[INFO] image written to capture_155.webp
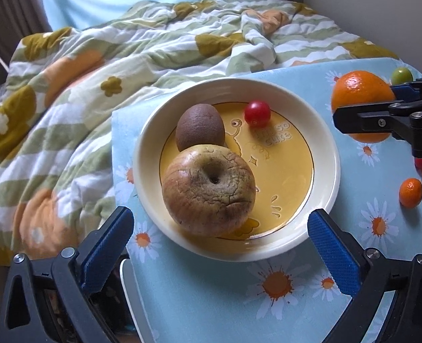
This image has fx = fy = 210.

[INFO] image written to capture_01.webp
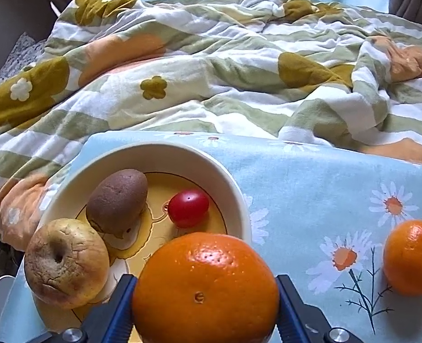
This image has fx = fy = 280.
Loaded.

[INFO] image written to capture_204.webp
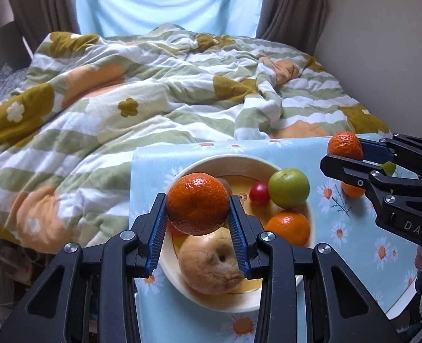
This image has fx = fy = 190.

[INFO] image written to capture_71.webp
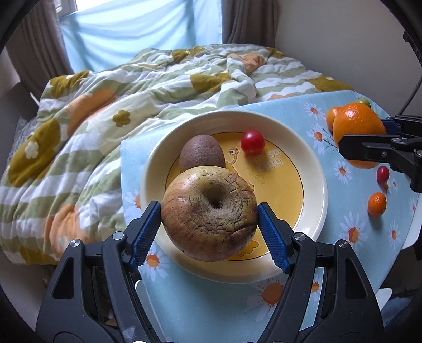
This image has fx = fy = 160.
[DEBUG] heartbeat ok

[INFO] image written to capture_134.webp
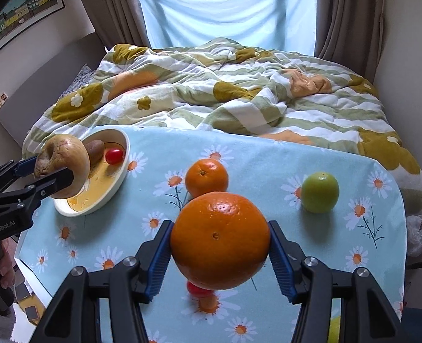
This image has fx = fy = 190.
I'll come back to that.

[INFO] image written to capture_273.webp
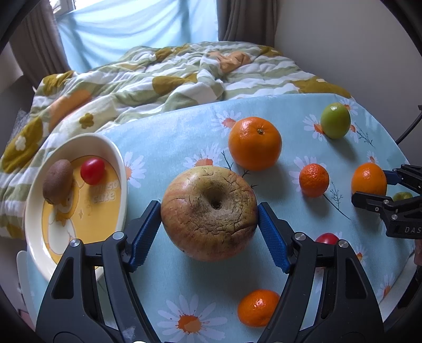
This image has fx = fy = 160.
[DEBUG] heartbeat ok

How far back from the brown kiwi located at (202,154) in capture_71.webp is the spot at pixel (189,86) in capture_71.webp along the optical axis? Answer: 41.7 centimeters
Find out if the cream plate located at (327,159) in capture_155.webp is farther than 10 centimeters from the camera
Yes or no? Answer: yes
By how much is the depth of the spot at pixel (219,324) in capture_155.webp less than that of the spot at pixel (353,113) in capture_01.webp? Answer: 29.7 centimeters
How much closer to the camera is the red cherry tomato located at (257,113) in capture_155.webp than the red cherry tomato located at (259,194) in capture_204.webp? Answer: 3.2 centimeters
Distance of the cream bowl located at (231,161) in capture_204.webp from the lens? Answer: 26.5 centimeters
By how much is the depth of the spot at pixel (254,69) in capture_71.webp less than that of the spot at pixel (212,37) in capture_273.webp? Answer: 38.3 centimeters
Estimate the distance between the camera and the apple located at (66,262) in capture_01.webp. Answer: 17.2 centimeters
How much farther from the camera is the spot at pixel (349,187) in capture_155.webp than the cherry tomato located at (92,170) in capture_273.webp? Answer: 4.4 centimeters
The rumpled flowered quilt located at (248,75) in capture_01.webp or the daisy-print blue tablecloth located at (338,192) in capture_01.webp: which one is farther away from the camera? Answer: the rumpled flowered quilt
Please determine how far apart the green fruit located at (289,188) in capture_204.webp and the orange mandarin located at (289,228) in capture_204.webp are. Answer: 4.6 centimeters
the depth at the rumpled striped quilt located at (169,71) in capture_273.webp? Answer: 69.1 centimeters
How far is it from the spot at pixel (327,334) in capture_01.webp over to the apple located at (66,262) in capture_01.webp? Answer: 17.5 centimeters
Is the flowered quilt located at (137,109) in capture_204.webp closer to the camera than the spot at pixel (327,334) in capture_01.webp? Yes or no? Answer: no
